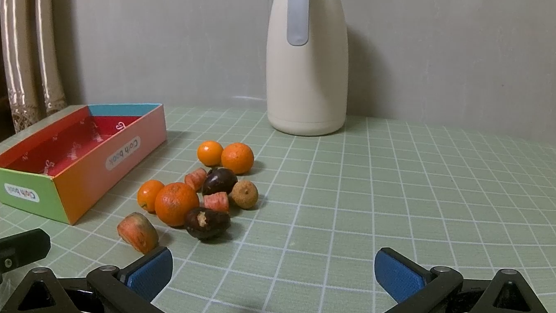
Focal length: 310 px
1. Which way, rightward or leftward in the camera's view, must the dark fruit located at (205, 222) be slid to knock into the cream thermos jug?
Rightward.
2. With only the camera's flash as light, would the dark fruit located at (205, 222) receive less flash light than the cream thermos jug?
No.
3. Someone says the dark fruit located at (205, 222) is farther from the camera than the cream thermos jug. Are they right?
No.
4. Starting at the dark fruit located at (205, 222) and applying the offset to the cream thermos jug twice, on which side of the cream thermos jug do you land, right or left?
Right.
5. If the cream thermos jug and the dark fruit located at (205, 222) were each packed in a box cut exactly to size, which box would the cream thermos jug go into, the bigger box or the smaller box?
The bigger box.
6. If I'm setting the dark fruit located at (205, 222) down, will it need more room than the cream thermos jug?
No.
